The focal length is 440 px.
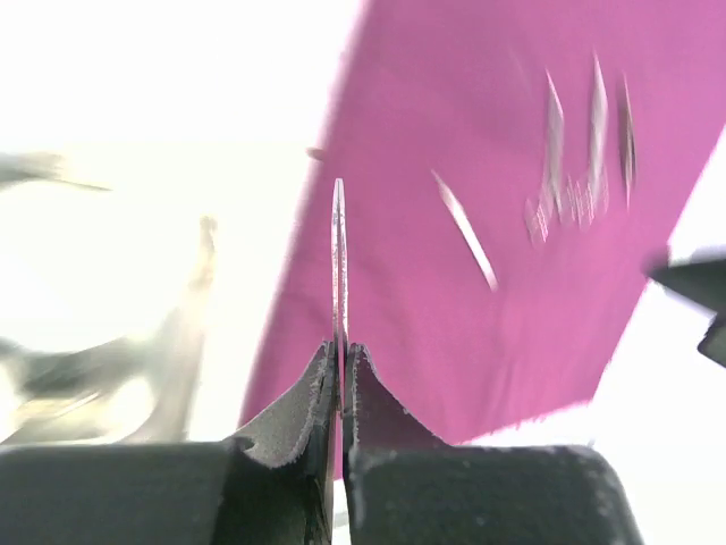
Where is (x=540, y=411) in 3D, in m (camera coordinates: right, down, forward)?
(0.222, 0.176, 0.573)

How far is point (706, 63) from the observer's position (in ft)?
1.53

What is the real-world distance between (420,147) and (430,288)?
11.0 cm

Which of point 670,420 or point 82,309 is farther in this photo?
point 670,420

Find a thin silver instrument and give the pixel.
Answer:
[338, 244]

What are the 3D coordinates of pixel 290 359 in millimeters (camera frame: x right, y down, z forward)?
(-50, 53, 280)

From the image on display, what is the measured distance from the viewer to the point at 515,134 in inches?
12.96

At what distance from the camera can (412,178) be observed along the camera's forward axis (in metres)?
0.28

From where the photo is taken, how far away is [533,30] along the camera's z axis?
0.30 m

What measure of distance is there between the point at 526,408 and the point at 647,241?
0.27 metres

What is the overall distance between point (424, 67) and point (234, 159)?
0.12 meters

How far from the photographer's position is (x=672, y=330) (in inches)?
28.05

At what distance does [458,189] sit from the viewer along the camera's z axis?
1.033 ft

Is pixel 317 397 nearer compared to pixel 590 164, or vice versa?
pixel 317 397

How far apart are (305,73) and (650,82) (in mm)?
369

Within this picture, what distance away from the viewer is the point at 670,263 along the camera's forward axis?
224mm

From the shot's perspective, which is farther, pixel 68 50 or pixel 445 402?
pixel 445 402

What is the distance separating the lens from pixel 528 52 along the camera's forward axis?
0.30 metres
